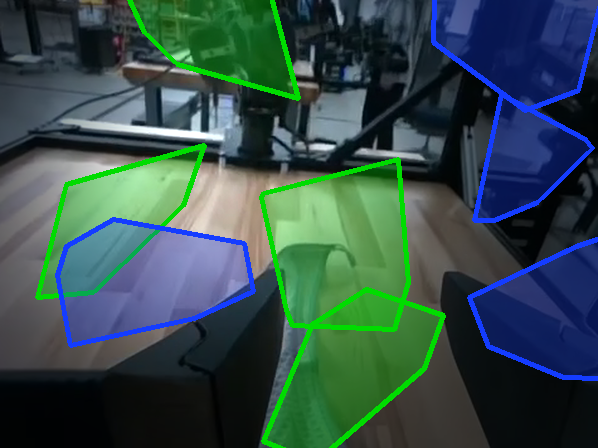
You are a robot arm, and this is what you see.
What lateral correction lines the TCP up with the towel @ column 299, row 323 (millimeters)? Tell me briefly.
From here, 38 millimetres left.
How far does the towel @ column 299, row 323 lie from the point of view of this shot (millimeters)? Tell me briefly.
Roughly 374 millimetres.
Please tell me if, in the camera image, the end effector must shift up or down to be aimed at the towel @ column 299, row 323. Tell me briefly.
Head down to aim at the towel @ column 299, row 323.
